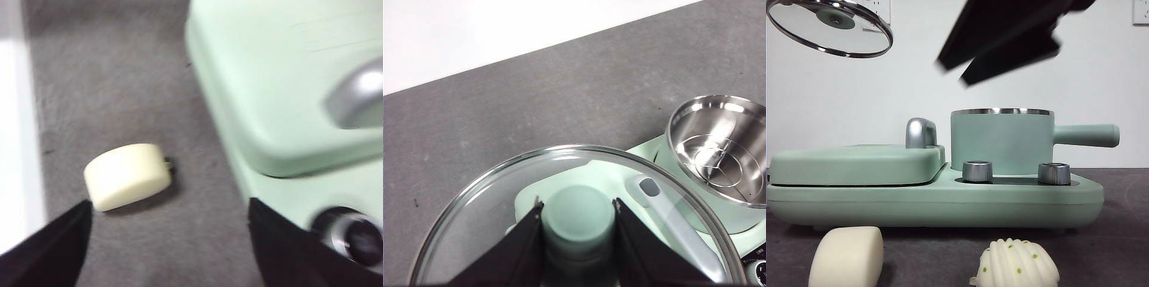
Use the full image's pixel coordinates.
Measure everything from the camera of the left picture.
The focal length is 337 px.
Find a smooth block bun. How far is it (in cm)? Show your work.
Location: (128, 174)
Endpoints: (87, 188), (168, 161)
Size in the image = √((168 − 87)² + (188 − 161)²) = 85 px
Actual size ≈ 6.5 cm
Distance = focal length × actual size ÷ size in the image = 337 × 6.5 ÷ 85 = 25.8 cm
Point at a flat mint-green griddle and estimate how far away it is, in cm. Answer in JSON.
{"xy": [283, 64], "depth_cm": 22.4}
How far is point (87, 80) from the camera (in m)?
0.321
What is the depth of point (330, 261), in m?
0.079
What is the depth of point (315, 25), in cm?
24.0
